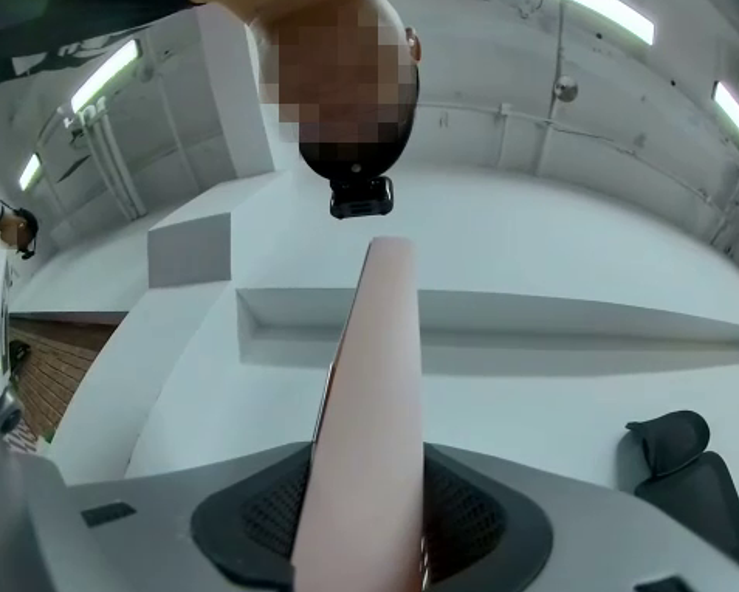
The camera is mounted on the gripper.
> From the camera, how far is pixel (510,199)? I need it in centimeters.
about 113.9 cm
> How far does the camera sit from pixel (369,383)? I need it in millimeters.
about 105 mm
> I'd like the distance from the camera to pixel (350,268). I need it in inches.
about 26.9 in
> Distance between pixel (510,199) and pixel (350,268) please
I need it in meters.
about 1.039 m
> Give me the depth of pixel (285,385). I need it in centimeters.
about 58.2 cm
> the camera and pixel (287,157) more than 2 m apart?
no
